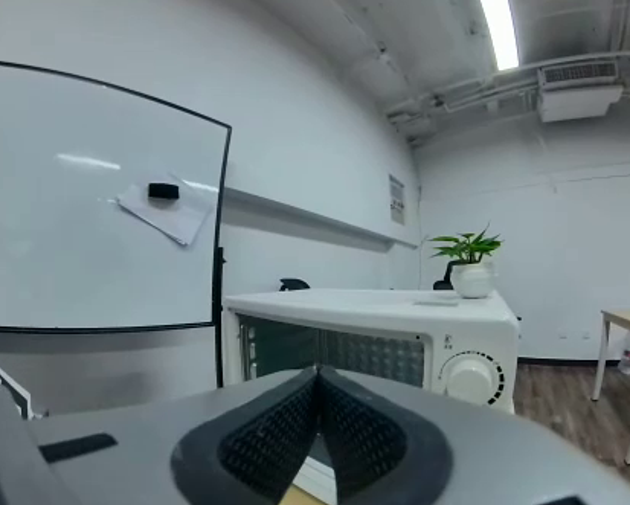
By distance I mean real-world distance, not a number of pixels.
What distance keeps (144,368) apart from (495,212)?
335.9cm

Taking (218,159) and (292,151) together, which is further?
(292,151)

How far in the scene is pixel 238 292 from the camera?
4.109 ft

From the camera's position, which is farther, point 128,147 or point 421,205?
point 421,205

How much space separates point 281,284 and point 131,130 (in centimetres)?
112.9

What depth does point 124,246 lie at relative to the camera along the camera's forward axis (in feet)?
2.134

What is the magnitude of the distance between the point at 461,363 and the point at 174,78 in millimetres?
1433

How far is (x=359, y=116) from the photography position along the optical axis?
2.025 m

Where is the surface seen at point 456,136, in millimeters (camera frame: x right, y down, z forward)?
(1881, -1553, 2574)

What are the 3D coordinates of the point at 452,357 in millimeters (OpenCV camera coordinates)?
(115, 89, 165)

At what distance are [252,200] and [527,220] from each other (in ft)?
9.216

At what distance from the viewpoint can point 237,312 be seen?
378 millimetres

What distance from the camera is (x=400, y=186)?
2548mm

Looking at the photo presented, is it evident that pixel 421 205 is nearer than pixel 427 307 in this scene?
No

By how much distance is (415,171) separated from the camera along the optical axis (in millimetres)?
2963

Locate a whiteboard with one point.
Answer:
(64, 212)

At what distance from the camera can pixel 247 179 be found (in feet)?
3.838

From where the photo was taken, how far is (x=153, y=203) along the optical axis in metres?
0.720
